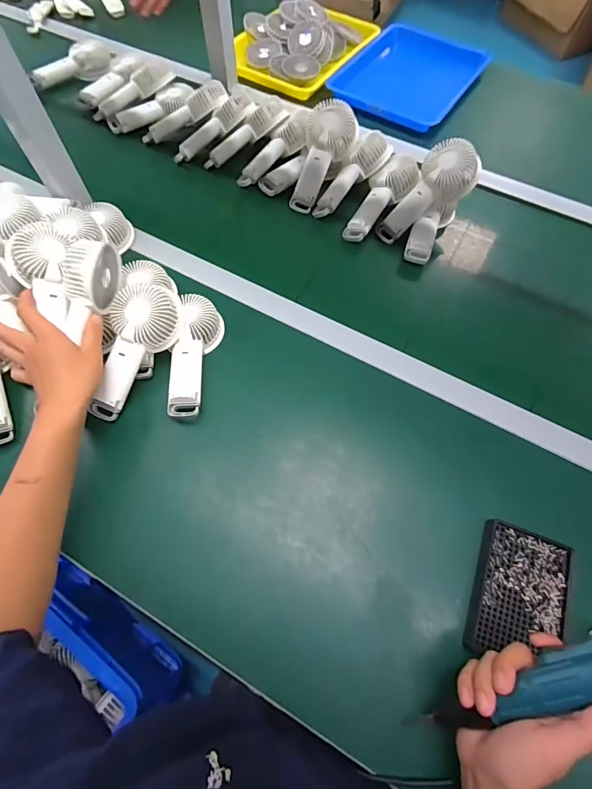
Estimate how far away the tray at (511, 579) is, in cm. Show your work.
Edges: (498, 519), (498, 651)
Real size ~ 14.4 cm
Size in the image = 651 - 519 = 132 px
Focal length ~ 390 px
Distance from the camera = focal length * real size / size in the image = 390 * 14.4 / 132 = 42.5 cm
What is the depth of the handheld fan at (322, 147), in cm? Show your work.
Edges: (333, 99), (307, 213)
Real size ~ 20.1 cm
Size in the image = sqrt((333 - 307)**2 + (213 - 99)**2) = 117 px
Distance from the camera = focal length * real size / size in the image = 390 * 20.1 / 117 = 67.0 cm
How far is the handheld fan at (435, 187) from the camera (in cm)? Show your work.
Edges: (380, 239), (473, 145)
Real size ~ 21.5 cm
Size in the image = sqrt((473 - 380)**2 + (239 - 145)**2) = 132 px
Distance from the camera = focal length * real size / size in the image = 390 * 21.5 / 132 = 63.5 cm
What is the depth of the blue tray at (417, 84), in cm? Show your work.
Edges: (326, 84), (489, 56)
Real size ~ 35.6 cm
Size in the image = sqrt((489 - 326)**2 + (84 - 56)**2) = 165 px
Distance from the camera = focal length * real size / size in the image = 390 * 35.6 / 165 = 84.1 cm
